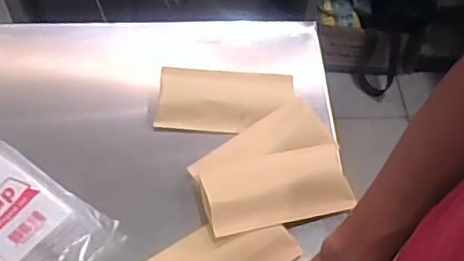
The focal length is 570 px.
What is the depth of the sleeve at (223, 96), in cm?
66.9
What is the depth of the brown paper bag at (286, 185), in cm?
59.8
